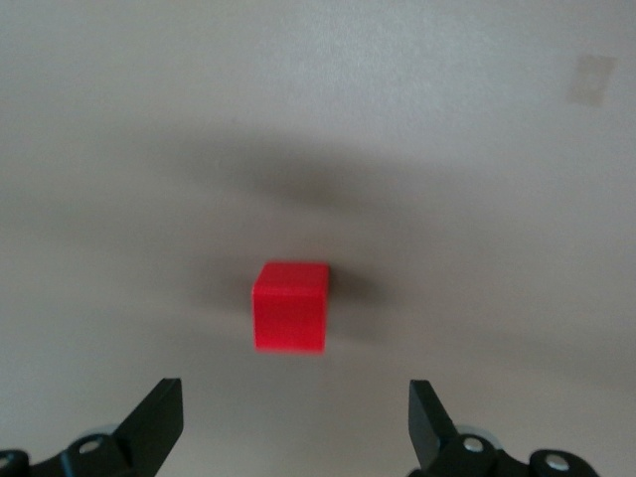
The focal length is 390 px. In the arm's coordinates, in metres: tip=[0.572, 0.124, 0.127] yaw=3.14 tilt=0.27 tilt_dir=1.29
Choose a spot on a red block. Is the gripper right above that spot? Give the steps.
Red block: at (290, 290)
Where the gripper would land: (314, 293)
Error right in the picture ≈ -0.016 m
Error up in the picture ≈ 0.003 m
Picture right, in the arm's axes = (cos(yaw), sin(yaw)) = (cos(3.14), sin(3.14)) = (-1.000, 0.002)
Picture up, in the arm's axes = (-sin(yaw), cos(yaw)) = (-0.002, -1.000)
Move = error right × picture right + error up × picture up = -0.016 × (-1.000, 0.002) + 0.003 × (-0.002, -1.000) = (0.016, -0.003) m
Target = tip + move = (0.572, 0.124) + (0.016, -0.003) = (0.588, 0.121) m
Length of the move = √(0.016² + (-0.003)²) = 0.016 m
Lined up (within 0.02 m)? 0.016 < 0.02, so yes
